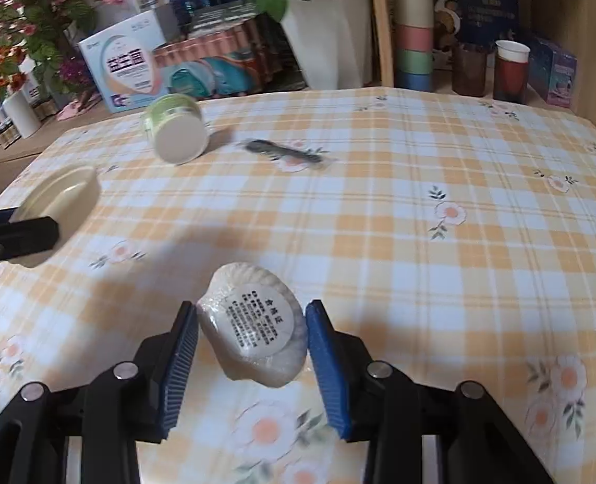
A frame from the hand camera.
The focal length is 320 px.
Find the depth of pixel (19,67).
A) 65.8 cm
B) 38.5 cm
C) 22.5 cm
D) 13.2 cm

A

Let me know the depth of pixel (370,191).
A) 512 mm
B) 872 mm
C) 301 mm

C

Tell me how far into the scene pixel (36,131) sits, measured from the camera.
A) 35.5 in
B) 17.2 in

A

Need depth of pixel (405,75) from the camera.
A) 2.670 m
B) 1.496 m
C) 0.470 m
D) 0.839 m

C

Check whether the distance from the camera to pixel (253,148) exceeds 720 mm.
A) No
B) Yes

A

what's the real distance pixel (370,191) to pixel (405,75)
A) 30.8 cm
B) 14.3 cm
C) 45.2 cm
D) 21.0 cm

A

